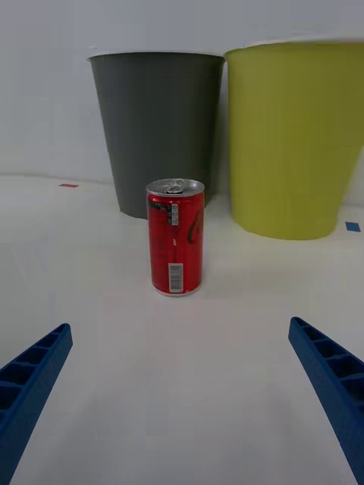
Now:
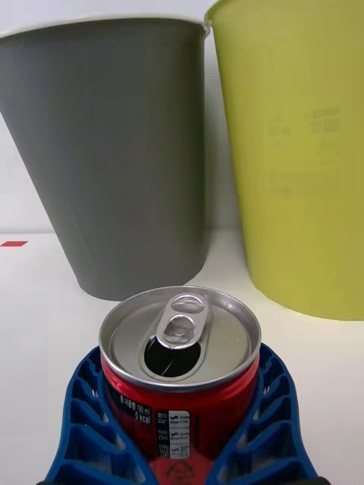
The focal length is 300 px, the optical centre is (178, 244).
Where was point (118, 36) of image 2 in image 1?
[176, 61]
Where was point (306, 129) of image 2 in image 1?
[264, 122]
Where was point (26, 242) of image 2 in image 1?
[77, 185]
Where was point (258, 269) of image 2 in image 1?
[236, 208]
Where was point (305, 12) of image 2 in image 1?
[266, 67]
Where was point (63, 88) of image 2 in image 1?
[142, 83]
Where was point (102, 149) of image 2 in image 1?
[156, 120]
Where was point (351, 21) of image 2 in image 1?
[284, 75]
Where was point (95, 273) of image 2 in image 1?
[136, 198]
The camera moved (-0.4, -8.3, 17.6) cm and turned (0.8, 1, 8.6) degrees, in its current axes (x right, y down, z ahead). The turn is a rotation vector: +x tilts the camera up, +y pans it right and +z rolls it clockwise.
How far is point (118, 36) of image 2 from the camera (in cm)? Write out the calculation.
In image 1: (176, 61)
Lens distortion: too large to triangulate
Depth ≈ 18.9 cm
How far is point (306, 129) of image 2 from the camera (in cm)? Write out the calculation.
In image 1: (264, 122)
Lens distortion: small
Without the rotation = (264, 122) rotated by (-0.8, -1, -8.6) degrees = (239, 116)
Parallax in x = 239 - 306 = -67 px
Pixels from centre = 239 - 178 = 61 px
Depth = (focal length · move right - pixels from centre · move ahead) / parallax = (300 · (-0.4) - 61 · 17.6) / (-67) = (-120 - 1073.6) / (-67) = -1193.6 / (-67) = 17.8 cm
